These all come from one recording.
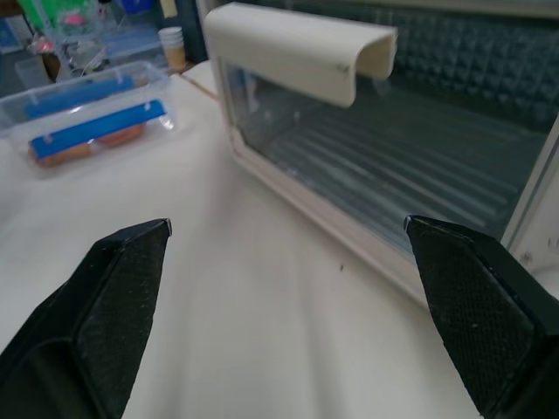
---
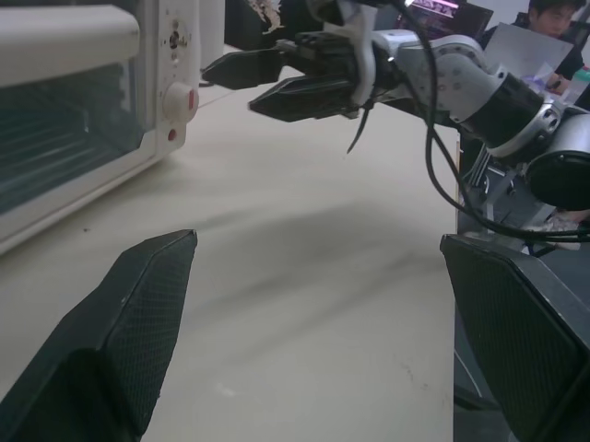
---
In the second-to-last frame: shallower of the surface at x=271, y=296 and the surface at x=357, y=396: the surface at x=357, y=396
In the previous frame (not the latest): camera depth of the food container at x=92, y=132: 39.5 centimeters
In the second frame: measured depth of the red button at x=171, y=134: 37.2 centimeters
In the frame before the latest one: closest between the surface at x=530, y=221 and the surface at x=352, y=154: the surface at x=530, y=221
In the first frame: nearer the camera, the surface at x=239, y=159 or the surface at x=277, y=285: the surface at x=277, y=285
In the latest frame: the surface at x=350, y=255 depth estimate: 35.8 centimeters
